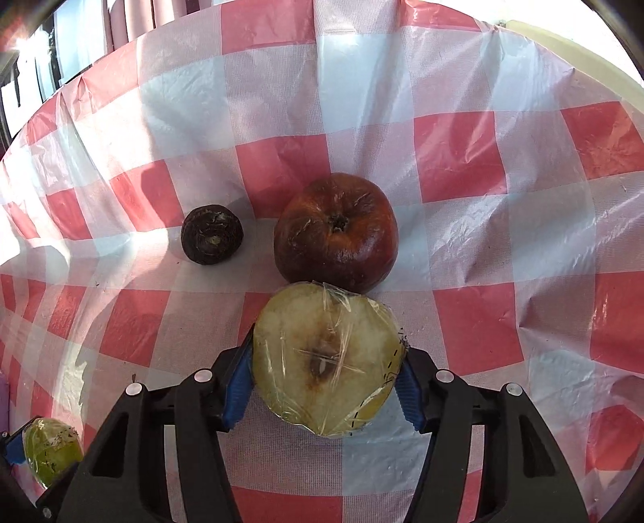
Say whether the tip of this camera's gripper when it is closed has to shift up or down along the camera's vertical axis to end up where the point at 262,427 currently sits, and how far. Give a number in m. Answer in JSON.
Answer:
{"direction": "down", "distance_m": 0.040}

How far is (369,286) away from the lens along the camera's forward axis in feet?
0.383

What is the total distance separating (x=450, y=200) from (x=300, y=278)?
10.0 centimetres

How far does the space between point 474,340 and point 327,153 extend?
137 millimetres

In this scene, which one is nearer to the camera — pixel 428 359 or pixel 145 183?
pixel 428 359

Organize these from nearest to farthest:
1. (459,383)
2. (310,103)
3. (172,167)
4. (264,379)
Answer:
(459,383) → (264,379) → (310,103) → (172,167)

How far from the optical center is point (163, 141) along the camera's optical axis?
11.8 centimetres

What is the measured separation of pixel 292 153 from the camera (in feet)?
0.430

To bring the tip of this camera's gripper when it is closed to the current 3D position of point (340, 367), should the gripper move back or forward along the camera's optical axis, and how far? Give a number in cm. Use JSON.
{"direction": "back", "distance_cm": 4.3}

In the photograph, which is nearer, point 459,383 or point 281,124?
point 459,383

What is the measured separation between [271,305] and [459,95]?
0.150 meters

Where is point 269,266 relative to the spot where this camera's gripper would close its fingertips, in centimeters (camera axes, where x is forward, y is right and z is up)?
(2.6, -3.5, 3.7)

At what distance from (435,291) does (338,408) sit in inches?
3.73

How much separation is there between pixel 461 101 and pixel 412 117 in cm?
3.3

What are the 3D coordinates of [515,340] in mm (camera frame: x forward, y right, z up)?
(115, 120, -46)

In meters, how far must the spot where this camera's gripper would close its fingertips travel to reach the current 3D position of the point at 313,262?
0.045

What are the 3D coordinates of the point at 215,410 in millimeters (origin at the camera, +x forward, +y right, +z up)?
(63, -34, -45)

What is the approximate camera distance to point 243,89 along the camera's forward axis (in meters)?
0.103

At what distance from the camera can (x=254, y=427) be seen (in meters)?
0.097

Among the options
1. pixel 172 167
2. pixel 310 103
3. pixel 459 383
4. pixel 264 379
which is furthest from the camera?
pixel 172 167

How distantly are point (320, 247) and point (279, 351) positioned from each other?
4.6cm

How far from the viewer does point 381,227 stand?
0.107m

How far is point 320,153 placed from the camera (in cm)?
13.1

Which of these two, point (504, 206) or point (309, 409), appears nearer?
point (309, 409)

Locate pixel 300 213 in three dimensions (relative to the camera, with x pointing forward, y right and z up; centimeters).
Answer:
(10.9, -1.0, 2.4)

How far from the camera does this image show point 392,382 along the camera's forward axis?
86mm

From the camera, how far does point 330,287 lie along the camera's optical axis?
102mm
